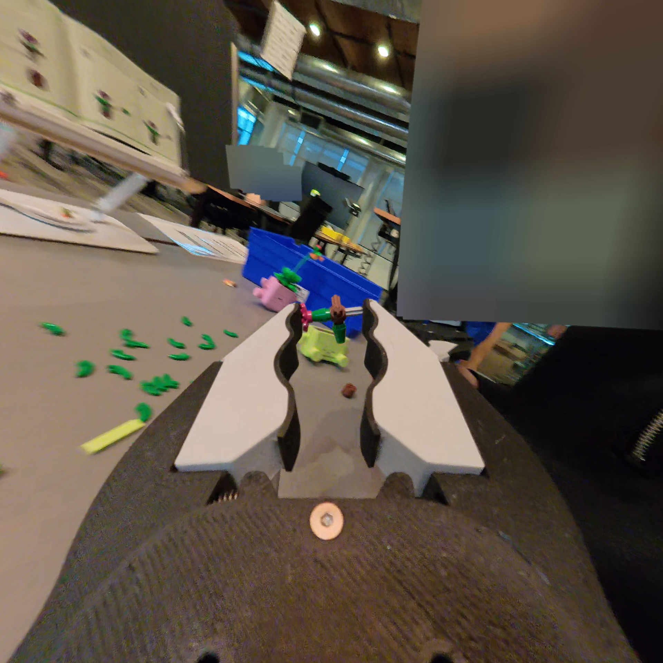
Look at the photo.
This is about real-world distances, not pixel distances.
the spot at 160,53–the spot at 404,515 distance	59.5 cm
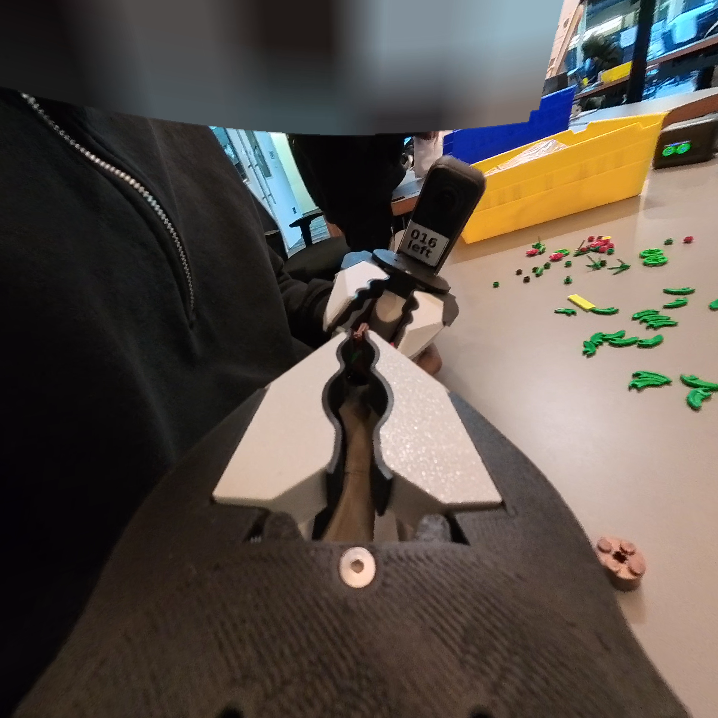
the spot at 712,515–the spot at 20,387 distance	29.9 cm
